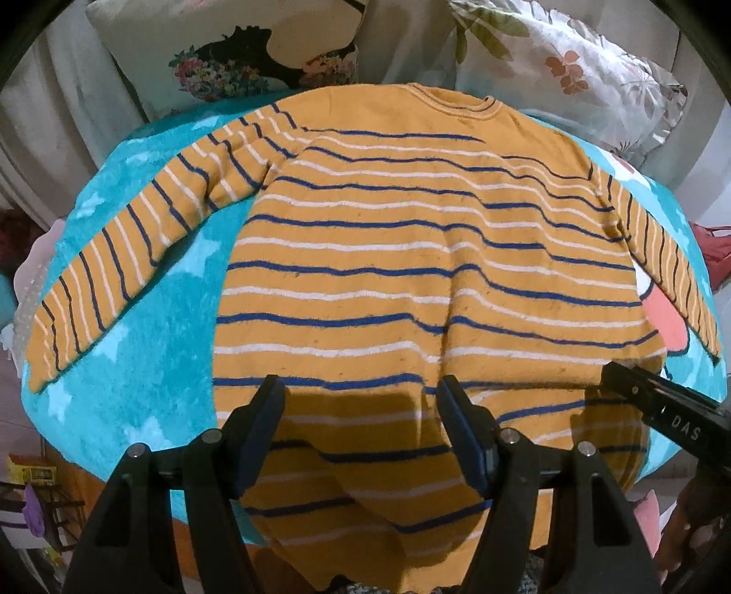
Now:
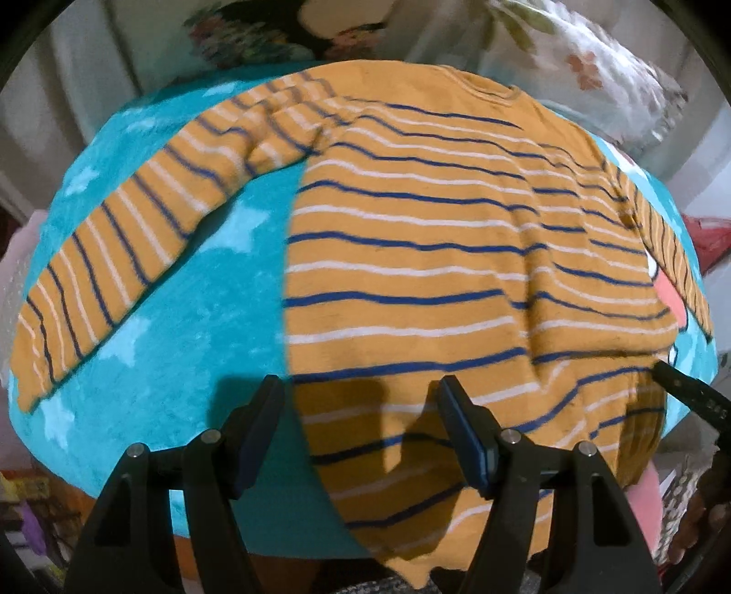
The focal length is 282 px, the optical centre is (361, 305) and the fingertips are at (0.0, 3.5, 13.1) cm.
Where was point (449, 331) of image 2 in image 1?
[342, 353]
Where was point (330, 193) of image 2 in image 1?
[263, 226]
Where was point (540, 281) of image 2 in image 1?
[459, 305]
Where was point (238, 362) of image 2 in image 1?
[183, 366]
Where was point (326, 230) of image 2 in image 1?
[254, 259]
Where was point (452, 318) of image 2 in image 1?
[349, 340]
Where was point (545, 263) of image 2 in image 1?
[470, 285]
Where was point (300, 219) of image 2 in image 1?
[236, 249]
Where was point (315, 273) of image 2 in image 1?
[239, 297]
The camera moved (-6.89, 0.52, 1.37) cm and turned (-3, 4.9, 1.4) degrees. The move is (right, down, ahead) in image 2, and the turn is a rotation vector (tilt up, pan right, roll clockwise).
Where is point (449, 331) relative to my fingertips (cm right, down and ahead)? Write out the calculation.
In image 1: (342, 353)
Lens distortion: small
Corrected for the turn = (342, 353) rotated by (3, -4.9, -1.4) degrees = (319, 339)
Parallax in x = 319 - 449 = -130 px
Pixels from centre = 319 - 361 = -42 px
Depth = (focal length * move right - pixels from centre * move ahead) / parallax = (282 * (-6.89) - (-42) * 1.37) / (-130) = (-1942.98 - (-57.54)) / (-130) = -1885.44 / (-130) = 14.5 cm
Right of the camera ≈ 4.7 cm
Down from the camera ≈ 1.4 cm
Offset = (right, down, depth) - fingertips = (4.7, 1.4, 14.5) - (0.0, 3.5, 13.1) = (4.7, -2.1, 1.4) cm
Would the fingertips close on that exact spot? no
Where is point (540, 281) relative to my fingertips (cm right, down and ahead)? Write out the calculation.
In image 1: (459, 305)
Lens distortion: too large to triangulate
Estimated depth ≈ 15.4 cm
Right of the camera ≈ 11.5 cm
Down from the camera ≈ -1.5 cm
Offset = (right, down, depth) - fingertips = (11.5, -1.5, 15.4) - (0.0, 3.5, 13.1) = (11.5, -5.0, 2.3) cm
Would the fingertips close on that exact spot? no
